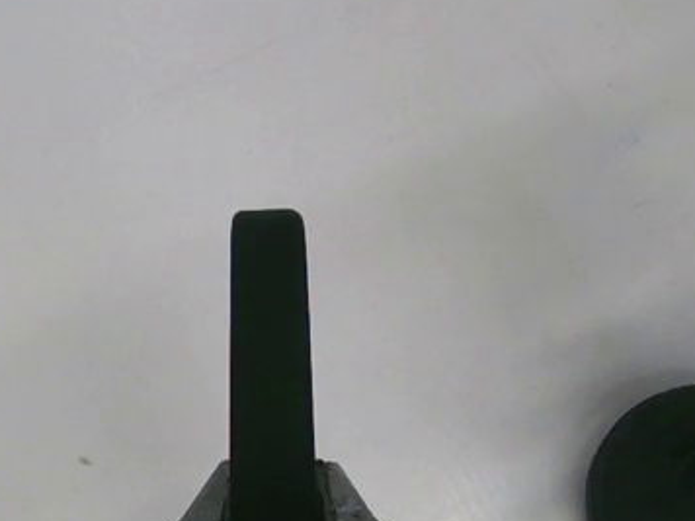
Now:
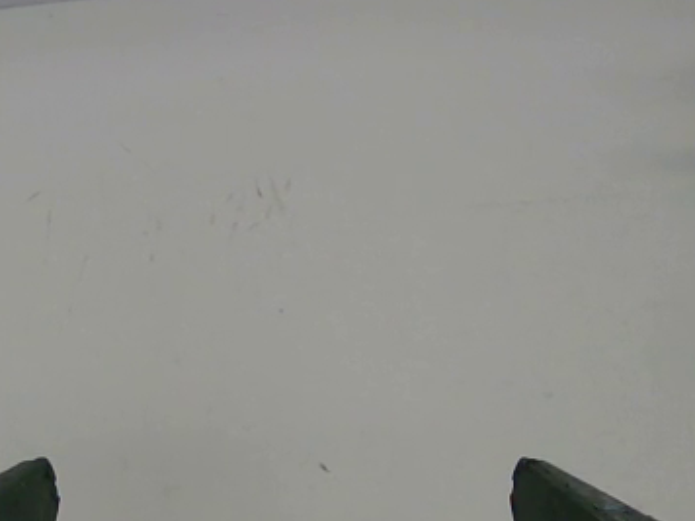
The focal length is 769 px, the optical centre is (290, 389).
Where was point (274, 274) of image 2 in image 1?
out of view
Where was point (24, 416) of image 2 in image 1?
out of view
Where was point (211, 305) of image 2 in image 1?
out of view
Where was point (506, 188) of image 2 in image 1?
[190, 61]
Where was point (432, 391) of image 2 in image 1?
[175, 329]
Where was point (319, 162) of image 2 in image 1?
out of view
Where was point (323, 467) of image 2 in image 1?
[83, 460]
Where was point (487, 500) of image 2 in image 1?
hidden
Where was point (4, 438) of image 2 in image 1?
out of view
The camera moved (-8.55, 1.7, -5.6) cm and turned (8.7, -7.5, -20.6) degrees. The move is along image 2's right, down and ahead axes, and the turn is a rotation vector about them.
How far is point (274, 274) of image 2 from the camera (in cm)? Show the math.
In image 1: out of view, so can't triangulate
Estimated depth ≈ 48.8 cm
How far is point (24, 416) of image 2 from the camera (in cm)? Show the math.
In image 1: out of view, so can't triangulate
Estimated depth ≈ 45.7 cm
